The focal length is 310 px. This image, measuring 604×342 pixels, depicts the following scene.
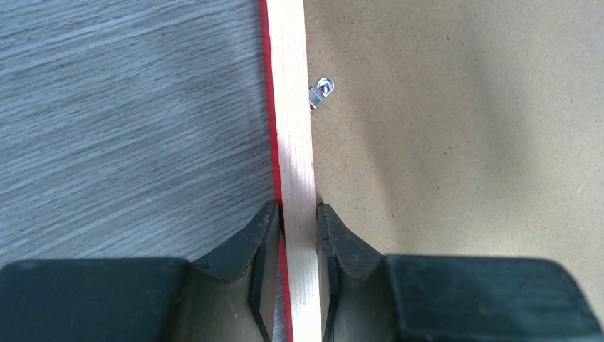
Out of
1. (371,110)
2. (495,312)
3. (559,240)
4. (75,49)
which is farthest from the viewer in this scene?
(559,240)

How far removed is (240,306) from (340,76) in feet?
0.386

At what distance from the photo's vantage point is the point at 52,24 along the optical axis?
0.117 meters

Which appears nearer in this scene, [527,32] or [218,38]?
[218,38]

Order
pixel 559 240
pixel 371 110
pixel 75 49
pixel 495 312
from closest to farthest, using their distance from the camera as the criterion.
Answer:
pixel 495 312 < pixel 75 49 < pixel 371 110 < pixel 559 240

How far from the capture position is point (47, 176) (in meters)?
0.124

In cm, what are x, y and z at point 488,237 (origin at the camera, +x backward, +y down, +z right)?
(-18.5, 3.9, 11.3)

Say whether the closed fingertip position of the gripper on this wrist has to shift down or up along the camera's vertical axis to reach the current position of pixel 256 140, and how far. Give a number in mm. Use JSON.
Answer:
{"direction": "up", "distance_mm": 33}

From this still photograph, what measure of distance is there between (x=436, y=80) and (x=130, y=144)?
0.152 metres

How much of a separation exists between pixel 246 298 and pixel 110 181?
9.5cm

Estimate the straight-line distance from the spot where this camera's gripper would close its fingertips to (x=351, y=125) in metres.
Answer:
0.050

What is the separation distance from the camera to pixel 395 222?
0.166 m

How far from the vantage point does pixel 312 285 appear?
14.8cm

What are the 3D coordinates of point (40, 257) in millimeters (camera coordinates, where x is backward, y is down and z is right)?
(-128, 35, -110)

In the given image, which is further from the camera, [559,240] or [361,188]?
[559,240]

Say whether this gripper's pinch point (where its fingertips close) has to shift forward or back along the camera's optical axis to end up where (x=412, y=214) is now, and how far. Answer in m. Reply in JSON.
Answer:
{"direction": "forward", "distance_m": 0.019}

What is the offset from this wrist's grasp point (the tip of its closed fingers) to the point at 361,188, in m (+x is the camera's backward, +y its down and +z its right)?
(-0.009, -0.010, 0.033)

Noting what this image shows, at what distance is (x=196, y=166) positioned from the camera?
0.458 ft

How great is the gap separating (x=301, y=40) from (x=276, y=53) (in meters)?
0.013

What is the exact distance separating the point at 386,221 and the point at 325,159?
0.048m

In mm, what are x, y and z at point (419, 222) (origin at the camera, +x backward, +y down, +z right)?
(-170, 27, 65)

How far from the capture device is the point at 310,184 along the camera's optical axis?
142 millimetres

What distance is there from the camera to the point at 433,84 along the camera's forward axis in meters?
0.161

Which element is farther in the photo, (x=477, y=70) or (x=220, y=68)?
(x=477, y=70)

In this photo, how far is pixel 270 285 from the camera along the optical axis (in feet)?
0.400

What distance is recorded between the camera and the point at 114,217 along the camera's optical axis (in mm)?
133

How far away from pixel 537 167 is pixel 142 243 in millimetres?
225
